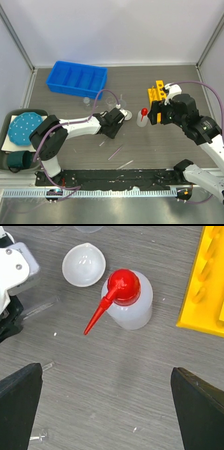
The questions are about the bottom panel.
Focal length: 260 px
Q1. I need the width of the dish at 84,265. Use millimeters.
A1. About 65mm

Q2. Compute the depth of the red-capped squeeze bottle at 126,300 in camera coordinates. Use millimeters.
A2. About 259mm

